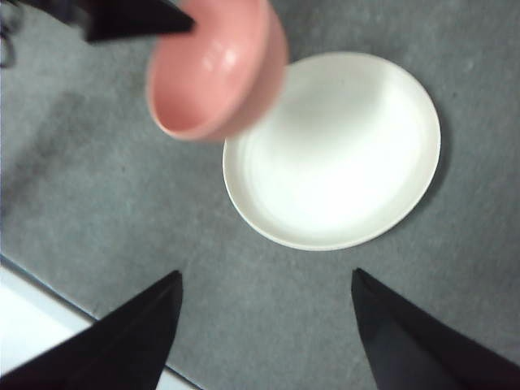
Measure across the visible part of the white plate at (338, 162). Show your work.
Real size: about 20.1 cm
Opposite edges: (266, 236), (406, 72)
Size in the image = sqrt((406 - 266)^2 + (236 - 72)^2) = 216 px
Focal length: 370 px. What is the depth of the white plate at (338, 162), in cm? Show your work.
Distance = focal length * real size / size in the image = 370 * 20.1 / 216 = 34.4 cm
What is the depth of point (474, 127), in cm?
33.2
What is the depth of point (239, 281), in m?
0.346
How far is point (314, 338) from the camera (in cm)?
30.7
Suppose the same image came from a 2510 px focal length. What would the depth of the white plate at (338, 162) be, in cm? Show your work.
Distance = focal length * real size / size in the image = 2510 * 20.1 / 216 = 233.6 cm
